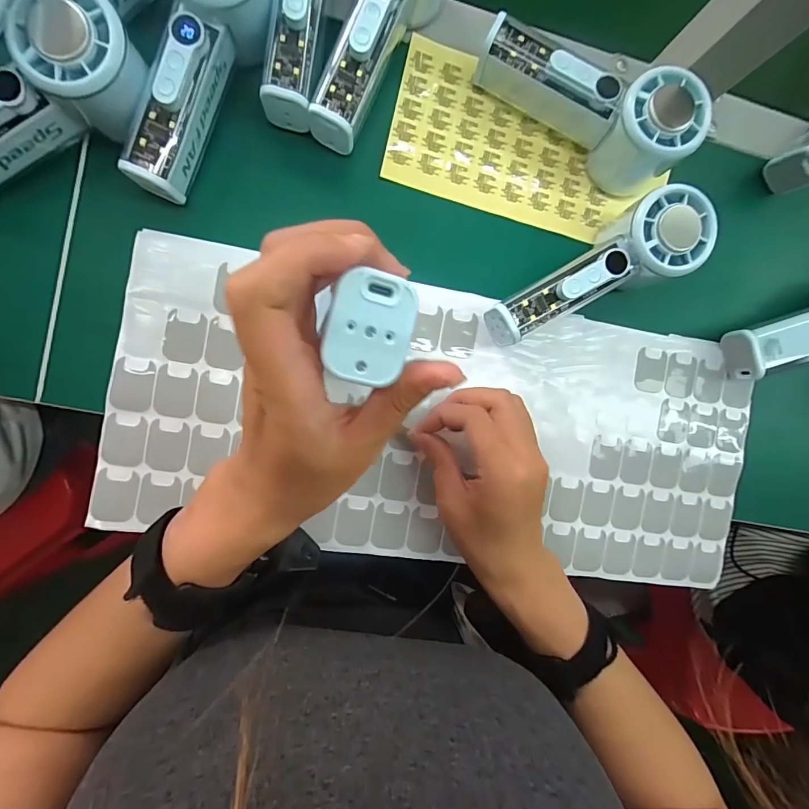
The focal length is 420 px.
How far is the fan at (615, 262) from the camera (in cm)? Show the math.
Edge pixels: (499, 346), (707, 196)
Physical span: about 17.8 cm
Apparent span = sqrt((707 - 499)^2 + (346 - 196)^2) = 256 px
Distance = focal length * physical span / apparent span = 420 * 17.8 / 256 = 29.2 cm
